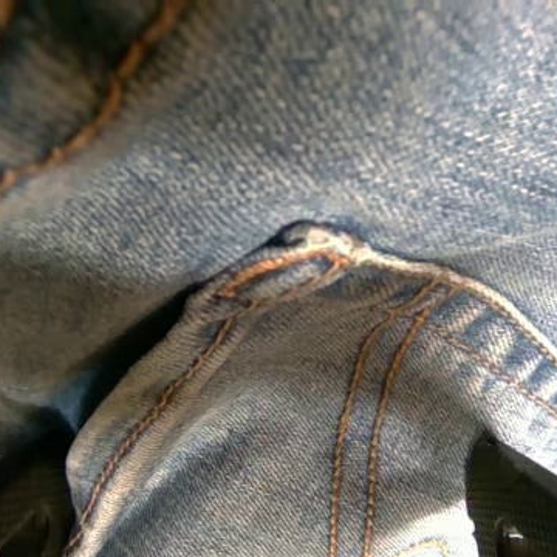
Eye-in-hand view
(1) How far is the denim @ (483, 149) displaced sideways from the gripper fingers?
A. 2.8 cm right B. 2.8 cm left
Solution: A
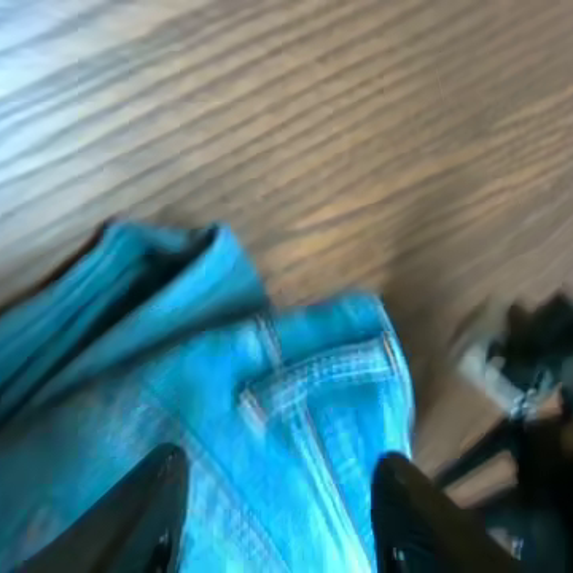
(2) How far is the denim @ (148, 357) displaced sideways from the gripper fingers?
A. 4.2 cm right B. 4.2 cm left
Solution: B
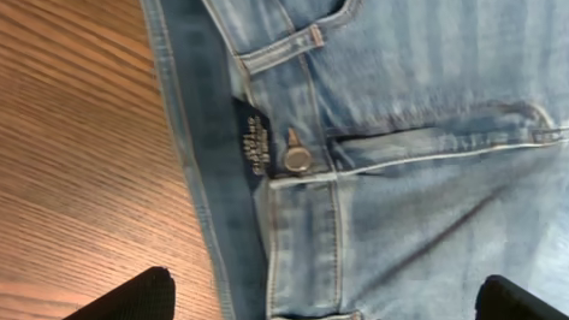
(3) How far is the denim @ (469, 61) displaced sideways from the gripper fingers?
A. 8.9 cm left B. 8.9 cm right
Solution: B
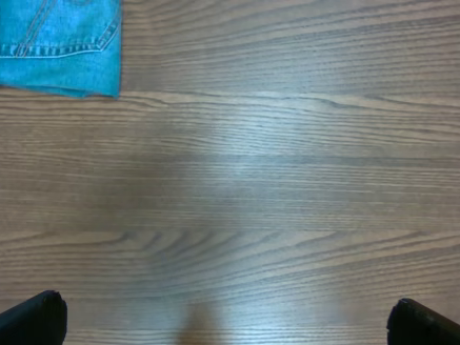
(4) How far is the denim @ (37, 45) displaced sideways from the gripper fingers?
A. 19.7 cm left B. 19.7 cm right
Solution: A
